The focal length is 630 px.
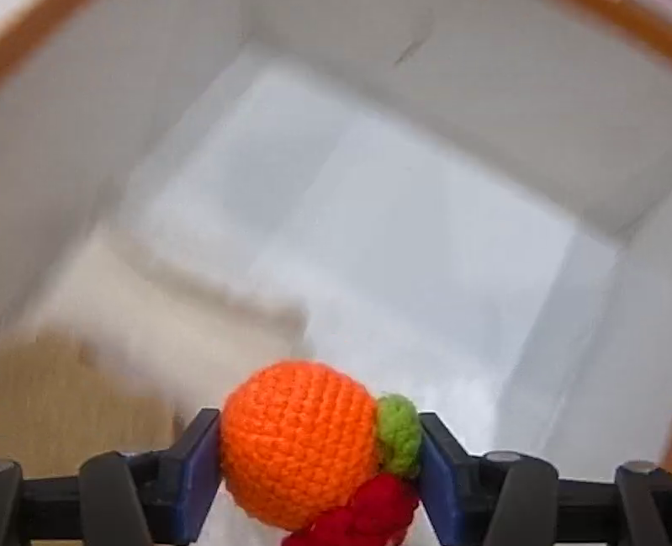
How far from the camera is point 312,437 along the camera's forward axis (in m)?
0.117

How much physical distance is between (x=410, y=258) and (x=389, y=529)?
0.165 meters

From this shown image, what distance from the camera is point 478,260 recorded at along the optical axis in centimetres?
26.8

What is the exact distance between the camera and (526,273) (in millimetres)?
267

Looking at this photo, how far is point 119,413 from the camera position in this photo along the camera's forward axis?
0.193 metres

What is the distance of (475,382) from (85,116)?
7.32 inches

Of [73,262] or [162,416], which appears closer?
[162,416]

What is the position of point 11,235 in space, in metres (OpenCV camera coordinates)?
(-0.120, -0.014, 0.213)

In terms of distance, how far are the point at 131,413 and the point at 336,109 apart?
171 millimetres

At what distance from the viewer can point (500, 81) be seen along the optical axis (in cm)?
23.3

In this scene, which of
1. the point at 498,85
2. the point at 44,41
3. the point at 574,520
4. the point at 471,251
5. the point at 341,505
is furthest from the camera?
the point at 471,251

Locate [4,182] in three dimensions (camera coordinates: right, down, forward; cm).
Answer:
(-11.5, -3.2, 19.8)

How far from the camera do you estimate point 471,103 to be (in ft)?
0.823

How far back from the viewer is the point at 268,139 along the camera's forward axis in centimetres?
28.6

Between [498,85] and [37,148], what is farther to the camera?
[498,85]

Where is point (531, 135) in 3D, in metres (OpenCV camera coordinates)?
(0.080, -0.056, 0.247)

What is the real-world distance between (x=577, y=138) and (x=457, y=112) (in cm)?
5.3

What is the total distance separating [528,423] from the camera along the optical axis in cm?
24.1

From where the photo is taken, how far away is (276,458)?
114mm

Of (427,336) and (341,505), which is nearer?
(341,505)

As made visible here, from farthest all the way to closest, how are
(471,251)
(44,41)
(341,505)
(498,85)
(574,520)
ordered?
(471,251) > (498,85) > (44,41) > (341,505) > (574,520)

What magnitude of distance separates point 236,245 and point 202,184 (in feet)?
0.113

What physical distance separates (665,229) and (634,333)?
4.7cm
